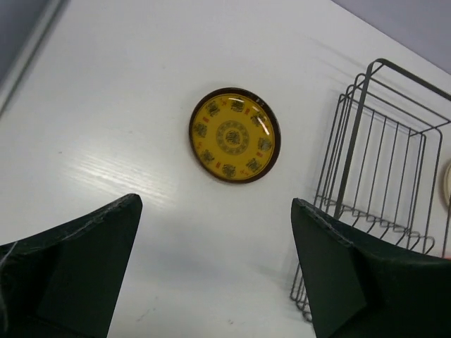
Before the grasp: does the yellow plate at (234, 127) fit within a 0.3 m grip aperture?
Yes
Tell me how far into the scene the dish rack sits, measured from the camera.
Approximately 0.516 m.
please estimate depth for the yellow plate at (234, 127)
Estimated at 0.441 m.
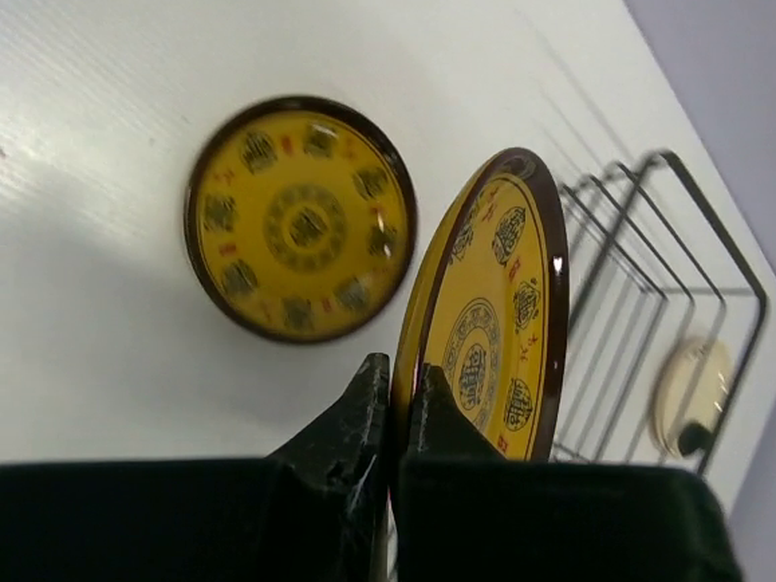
Tell me how far into the scene the yellow plate at (302, 209) sits, measured from the camera.
Approximately 0.323 m.
please estimate depth for the dish rack
Estimated at 0.572 m.
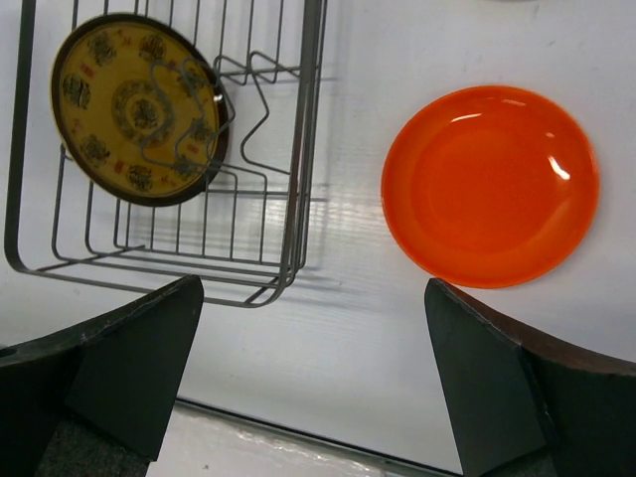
Tell me how far into the scene the rack sits, measured from the camera.
Approximately 0.371 m.
please estimate depth for the brown-yellow patterned plate at (113, 114)
Estimated at 0.304 m.
